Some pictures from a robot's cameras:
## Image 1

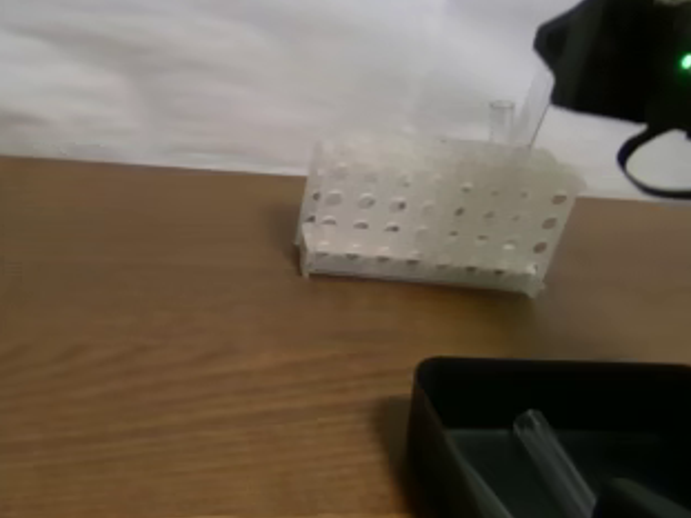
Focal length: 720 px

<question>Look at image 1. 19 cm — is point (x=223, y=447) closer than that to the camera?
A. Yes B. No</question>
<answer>B</answer>
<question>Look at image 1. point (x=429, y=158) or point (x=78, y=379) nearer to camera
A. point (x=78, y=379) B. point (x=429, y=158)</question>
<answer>A</answer>
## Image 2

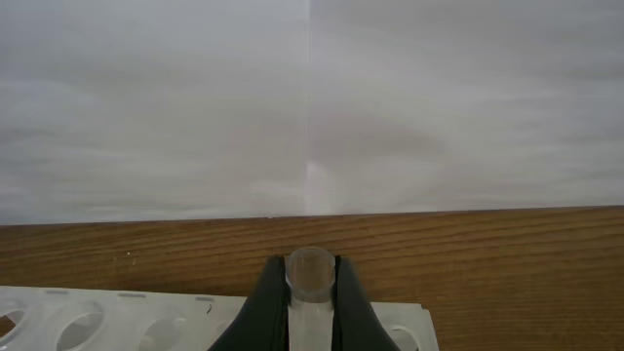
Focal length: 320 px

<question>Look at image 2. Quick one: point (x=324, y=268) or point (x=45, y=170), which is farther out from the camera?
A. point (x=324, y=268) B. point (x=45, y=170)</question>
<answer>B</answer>
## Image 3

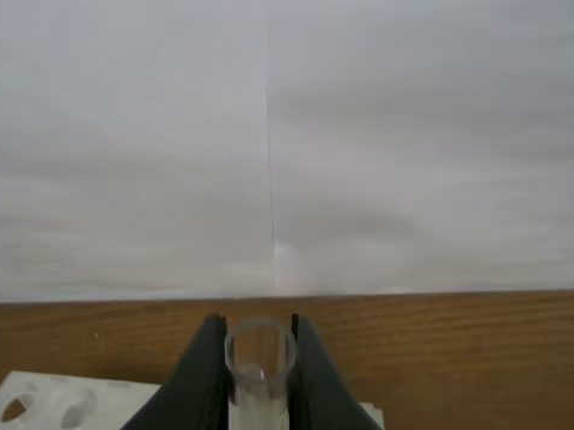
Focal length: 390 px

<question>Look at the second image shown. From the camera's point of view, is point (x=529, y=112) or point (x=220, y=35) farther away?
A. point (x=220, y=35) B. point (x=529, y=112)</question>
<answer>B</answer>
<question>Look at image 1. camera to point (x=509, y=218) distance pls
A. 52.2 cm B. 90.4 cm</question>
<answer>A</answer>
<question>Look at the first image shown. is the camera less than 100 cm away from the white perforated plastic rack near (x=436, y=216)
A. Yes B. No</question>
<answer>A</answer>
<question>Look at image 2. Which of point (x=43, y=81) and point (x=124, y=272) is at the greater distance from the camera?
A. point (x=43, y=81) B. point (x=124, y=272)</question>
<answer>B</answer>
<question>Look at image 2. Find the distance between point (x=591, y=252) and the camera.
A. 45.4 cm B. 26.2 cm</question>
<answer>B</answer>
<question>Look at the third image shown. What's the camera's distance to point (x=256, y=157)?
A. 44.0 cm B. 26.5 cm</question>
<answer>B</answer>
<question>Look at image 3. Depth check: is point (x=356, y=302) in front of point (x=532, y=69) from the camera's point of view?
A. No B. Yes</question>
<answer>A</answer>
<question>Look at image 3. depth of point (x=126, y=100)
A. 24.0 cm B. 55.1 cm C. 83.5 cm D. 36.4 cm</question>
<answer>A</answer>
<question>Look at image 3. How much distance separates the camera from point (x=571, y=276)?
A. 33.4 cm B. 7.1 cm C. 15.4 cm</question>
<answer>A</answer>
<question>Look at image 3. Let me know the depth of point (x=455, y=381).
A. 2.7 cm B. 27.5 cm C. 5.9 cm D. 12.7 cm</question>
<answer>B</answer>
